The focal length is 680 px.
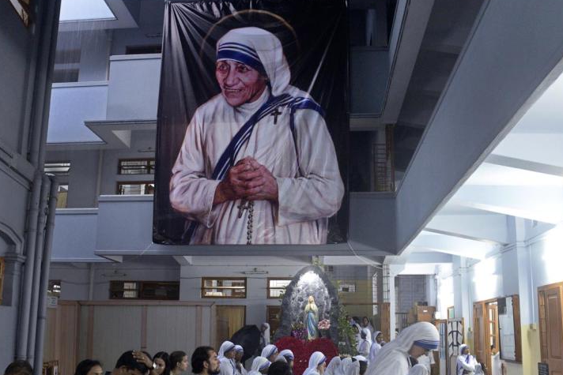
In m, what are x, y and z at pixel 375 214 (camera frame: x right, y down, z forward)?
(1.86, 0.53, 13.39)

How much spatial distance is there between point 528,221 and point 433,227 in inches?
58.4

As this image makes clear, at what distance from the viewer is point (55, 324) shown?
14615 millimetres

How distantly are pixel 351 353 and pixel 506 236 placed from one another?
441 centimetres

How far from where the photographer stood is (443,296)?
2124 centimetres

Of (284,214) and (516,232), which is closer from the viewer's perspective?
(516,232)

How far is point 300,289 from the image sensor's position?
15.3 meters

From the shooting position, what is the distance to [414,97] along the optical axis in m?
16.2

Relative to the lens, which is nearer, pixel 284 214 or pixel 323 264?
pixel 284 214

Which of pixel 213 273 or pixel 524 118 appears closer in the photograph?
pixel 524 118

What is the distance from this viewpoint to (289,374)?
18.9 ft

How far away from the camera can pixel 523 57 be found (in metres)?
4.26

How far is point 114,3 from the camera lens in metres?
16.1

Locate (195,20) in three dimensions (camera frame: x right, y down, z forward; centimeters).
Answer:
(-177, -343, 1398)

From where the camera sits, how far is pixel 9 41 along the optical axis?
8.56m

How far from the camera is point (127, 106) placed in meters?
14.7

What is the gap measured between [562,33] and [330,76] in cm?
999

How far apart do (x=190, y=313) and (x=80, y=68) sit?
708 cm

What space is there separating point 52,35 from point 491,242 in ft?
26.0

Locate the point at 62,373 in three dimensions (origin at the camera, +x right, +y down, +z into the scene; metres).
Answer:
(-4.88, 4.13, 15.10)

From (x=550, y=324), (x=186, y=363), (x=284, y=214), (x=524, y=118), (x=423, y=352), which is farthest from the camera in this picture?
(x=284, y=214)

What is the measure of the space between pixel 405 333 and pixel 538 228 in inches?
247

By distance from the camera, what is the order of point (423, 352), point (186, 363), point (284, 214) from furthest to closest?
point (284, 214)
point (186, 363)
point (423, 352)
